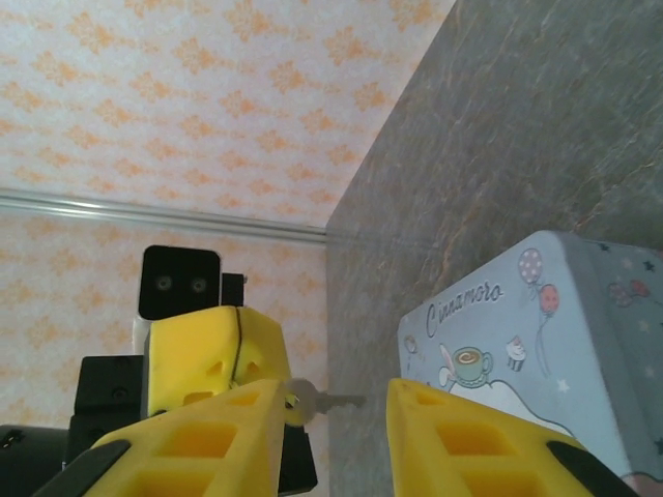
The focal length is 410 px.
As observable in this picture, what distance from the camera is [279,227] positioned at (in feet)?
3.059

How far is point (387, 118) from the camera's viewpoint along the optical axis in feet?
2.007

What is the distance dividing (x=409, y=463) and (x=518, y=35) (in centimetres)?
37.1

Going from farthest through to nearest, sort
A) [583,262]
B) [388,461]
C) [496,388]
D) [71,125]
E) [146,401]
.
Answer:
[71,125] > [388,461] > [496,388] > [583,262] > [146,401]

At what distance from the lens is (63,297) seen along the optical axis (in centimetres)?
77.3

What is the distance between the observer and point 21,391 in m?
0.694

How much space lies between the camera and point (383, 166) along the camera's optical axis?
0.611 meters

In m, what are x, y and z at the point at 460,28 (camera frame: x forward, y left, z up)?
(0.431, -0.134, 0.232)

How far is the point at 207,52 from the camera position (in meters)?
0.530

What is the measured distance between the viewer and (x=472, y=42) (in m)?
0.405

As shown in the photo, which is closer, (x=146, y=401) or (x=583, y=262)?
(x=146, y=401)

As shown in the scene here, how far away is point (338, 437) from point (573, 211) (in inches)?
21.98

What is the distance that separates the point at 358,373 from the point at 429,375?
359 mm

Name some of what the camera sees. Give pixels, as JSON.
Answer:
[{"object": "key", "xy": [329, 400]}]

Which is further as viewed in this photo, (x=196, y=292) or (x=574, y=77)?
(x=574, y=77)

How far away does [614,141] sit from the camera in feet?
0.790

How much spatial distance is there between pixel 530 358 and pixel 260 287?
75.1 cm

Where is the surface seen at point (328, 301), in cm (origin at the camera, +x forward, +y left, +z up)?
(82.5, 1.4, -11.5)
